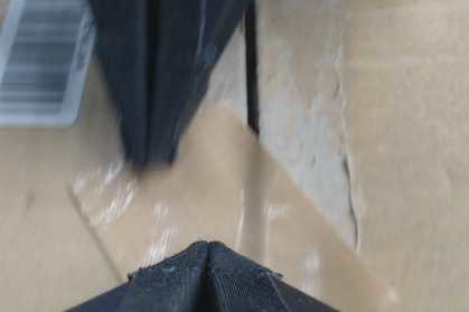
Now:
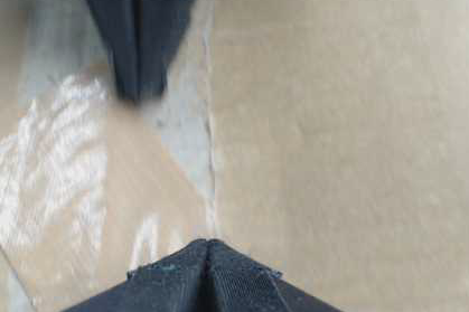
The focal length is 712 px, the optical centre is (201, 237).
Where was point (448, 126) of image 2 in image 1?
out of view
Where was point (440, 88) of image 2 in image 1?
out of view
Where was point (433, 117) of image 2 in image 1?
out of view
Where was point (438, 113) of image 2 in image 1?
out of view
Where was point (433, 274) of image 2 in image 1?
out of view
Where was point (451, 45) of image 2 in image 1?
out of view
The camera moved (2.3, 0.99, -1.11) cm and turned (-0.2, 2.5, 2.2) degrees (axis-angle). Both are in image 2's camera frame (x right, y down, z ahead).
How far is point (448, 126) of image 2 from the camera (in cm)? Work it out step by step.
In image 1: out of view, so can't triangulate
Depth ≈ 16.6 cm
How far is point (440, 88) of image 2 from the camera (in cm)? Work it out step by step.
In image 1: out of view, so can't triangulate
Depth ≈ 17.1 cm
